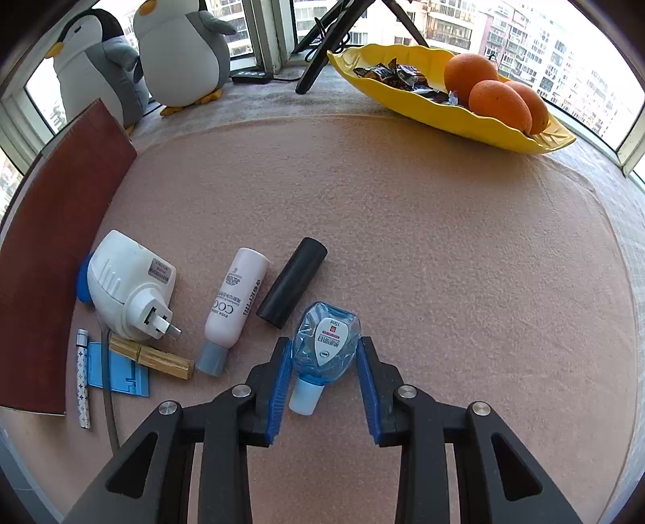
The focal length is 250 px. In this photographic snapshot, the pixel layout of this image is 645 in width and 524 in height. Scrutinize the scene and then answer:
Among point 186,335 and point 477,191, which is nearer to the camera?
point 186,335

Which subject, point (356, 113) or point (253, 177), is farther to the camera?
point (356, 113)

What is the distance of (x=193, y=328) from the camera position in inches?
5.43

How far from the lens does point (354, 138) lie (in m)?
0.19

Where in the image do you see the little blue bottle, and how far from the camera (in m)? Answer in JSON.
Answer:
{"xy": [325, 345], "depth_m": 0.107}

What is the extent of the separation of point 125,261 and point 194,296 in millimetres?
54

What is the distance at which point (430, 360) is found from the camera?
125 mm

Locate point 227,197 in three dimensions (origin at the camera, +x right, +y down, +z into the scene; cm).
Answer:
(-7.4, -6.4, 17.5)

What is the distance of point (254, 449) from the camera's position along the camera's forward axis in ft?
0.36

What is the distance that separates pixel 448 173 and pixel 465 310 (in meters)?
0.12

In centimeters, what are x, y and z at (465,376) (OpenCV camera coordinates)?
(8.1, 5.6, 11.9)

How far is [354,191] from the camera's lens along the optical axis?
0.17m

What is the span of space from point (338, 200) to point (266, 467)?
0.17 meters

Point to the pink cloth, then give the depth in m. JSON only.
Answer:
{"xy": [444, 242], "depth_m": 0.151}

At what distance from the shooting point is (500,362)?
0.12 metres

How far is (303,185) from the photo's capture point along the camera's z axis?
0.572 feet

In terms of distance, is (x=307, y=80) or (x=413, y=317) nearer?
(x=413, y=317)

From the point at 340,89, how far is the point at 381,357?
0.977 feet

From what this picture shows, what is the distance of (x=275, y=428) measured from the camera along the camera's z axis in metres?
0.07
